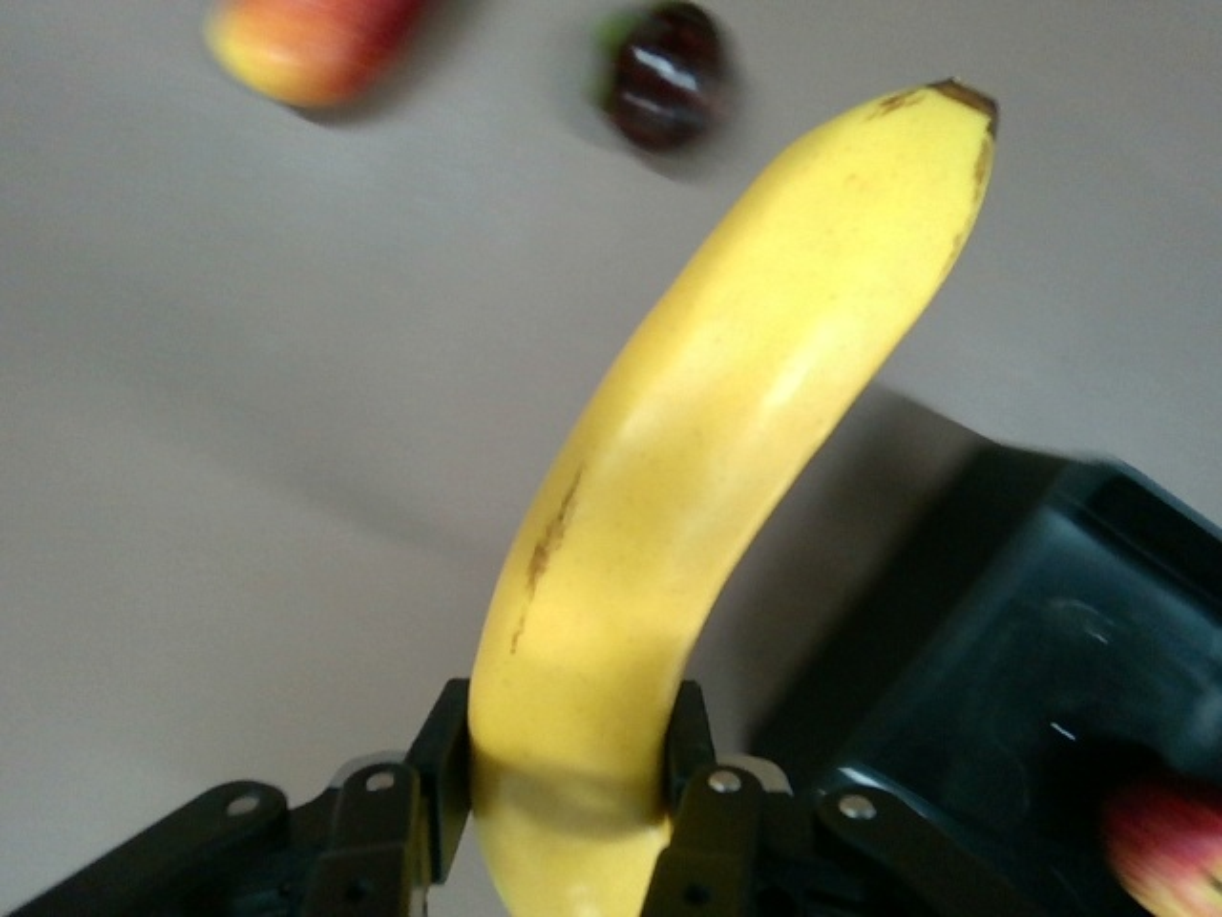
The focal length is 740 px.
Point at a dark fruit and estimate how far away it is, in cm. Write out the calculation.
Pixel: (663, 100)
Endpoints: (611, 76), (726, 76)
Apparent span = 726 - 611 = 115 px
True span ≈ 4.8 cm
Depth = focal length * true span / apparent span = 740 * 4.8 / 115 = 30.9 cm
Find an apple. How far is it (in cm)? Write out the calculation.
Pixel: (302, 52)
Endpoints: (214, 53), (398, 53)
Apparent span = 398 - 214 = 184 px
True span ≈ 7.7 cm
Depth = focal length * true span / apparent span = 740 * 7.7 / 184 = 31.0 cm
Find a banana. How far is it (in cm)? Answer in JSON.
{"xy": [783, 316], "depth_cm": 11.4}
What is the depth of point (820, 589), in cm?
40.9
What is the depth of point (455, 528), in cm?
40.2
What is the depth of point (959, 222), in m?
0.118
